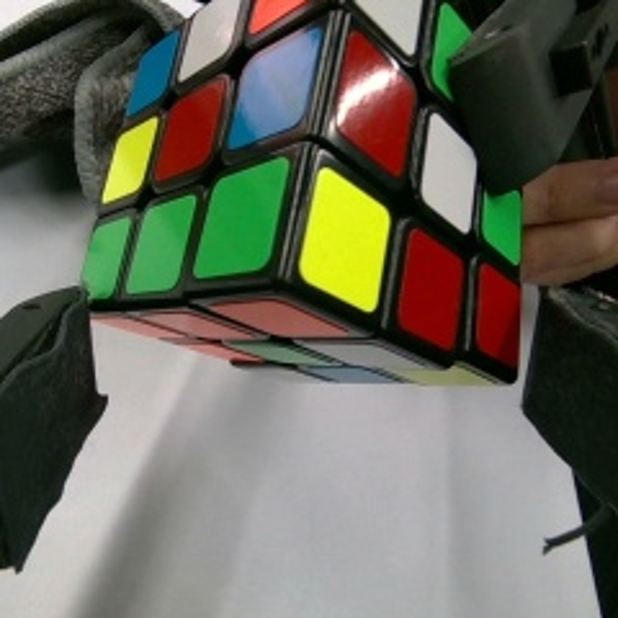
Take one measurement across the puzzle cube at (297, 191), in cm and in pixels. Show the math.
Physical size ~ 6.9 cm
Opposite edges: (104, 191), (485, 191)
Apparent size = 485 - 104 = 381 px
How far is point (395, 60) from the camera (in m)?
0.079
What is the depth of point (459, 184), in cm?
8.6
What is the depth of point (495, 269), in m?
0.091
